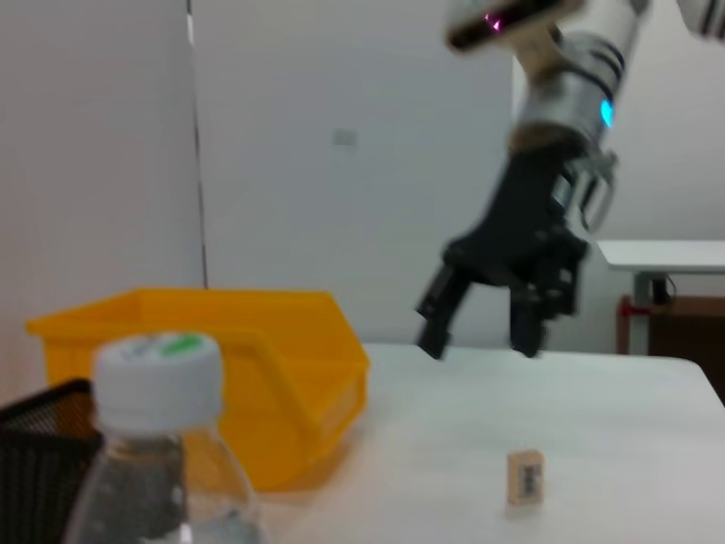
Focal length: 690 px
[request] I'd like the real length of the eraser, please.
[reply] 37 mm
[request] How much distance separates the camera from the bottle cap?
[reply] 164 mm
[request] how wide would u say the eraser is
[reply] 23 mm
